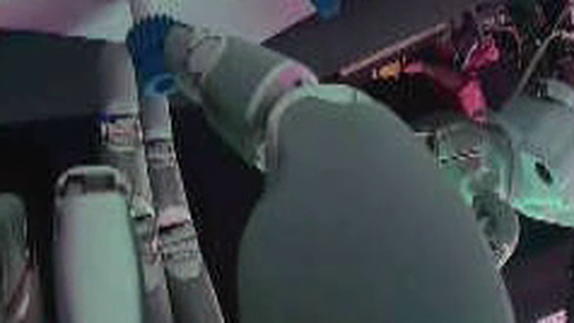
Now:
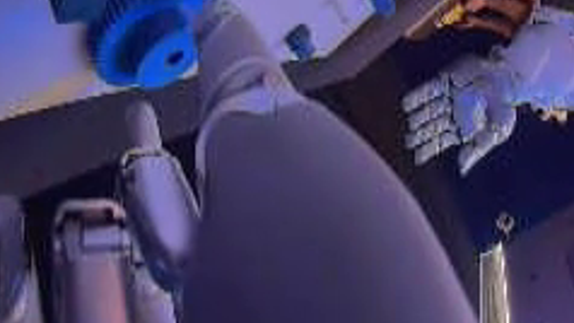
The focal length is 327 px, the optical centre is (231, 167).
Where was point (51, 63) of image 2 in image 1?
out of view
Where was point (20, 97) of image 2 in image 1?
out of view
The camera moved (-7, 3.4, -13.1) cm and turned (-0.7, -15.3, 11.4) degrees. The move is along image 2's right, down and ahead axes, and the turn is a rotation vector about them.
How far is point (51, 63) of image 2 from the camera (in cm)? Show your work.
Match in image 1: out of view, so can't triangulate
Estimated depth ≈ 12.0 cm
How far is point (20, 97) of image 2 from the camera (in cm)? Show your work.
Match in image 1: out of view, so can't triangulate
Estimated depth ≈ 12.3 cm
